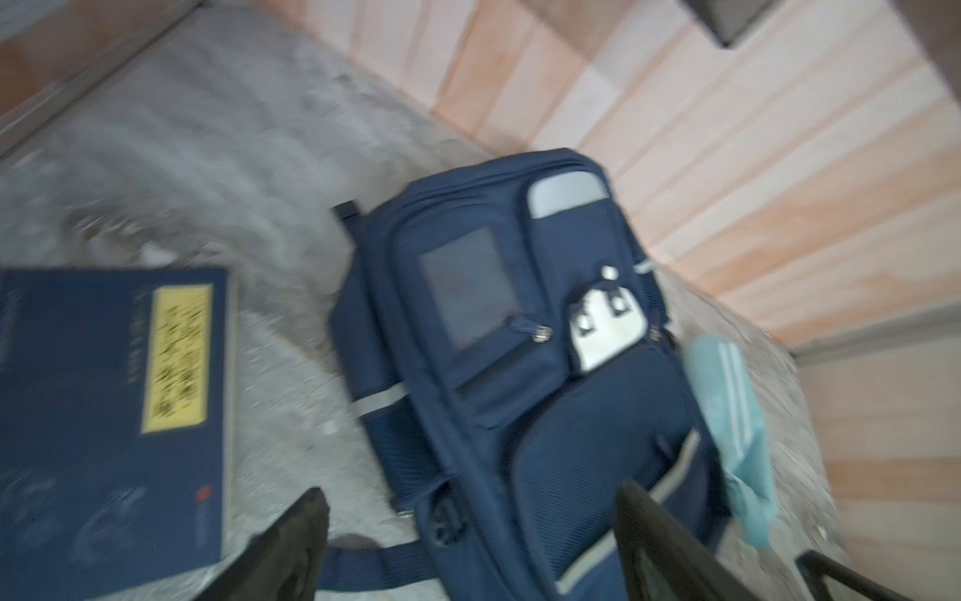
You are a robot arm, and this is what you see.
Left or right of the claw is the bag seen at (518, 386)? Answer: right
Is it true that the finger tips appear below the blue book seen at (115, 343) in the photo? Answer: yes
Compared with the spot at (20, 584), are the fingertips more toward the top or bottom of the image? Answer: top
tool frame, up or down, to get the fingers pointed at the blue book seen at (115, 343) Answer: down
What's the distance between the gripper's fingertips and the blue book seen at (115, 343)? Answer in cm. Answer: 26
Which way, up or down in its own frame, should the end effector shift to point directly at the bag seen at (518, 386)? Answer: down
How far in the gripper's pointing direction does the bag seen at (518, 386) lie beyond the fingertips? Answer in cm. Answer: 16
